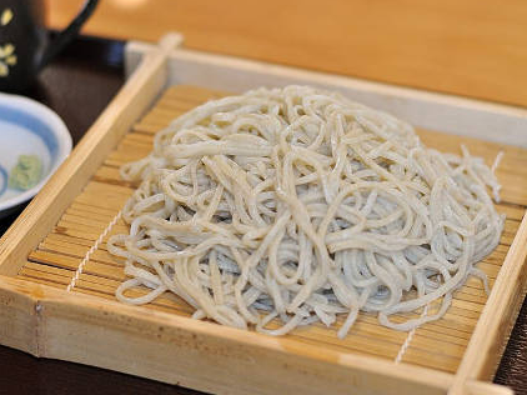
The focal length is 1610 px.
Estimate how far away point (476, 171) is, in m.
0.712
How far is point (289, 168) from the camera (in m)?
0.646
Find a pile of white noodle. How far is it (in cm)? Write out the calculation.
Location: (302, 214)
Endpoints: (123, 210), (501, 221)
Apparent size = sqrt((501 - 123)**2 + (221 - 210)**2) = 378 px
Real size ~ 15.3 cm
Depth = focal length * real size / apparent size = 1610 * 15.3 / 378 = 65.2 cm
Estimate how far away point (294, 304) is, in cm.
61.5
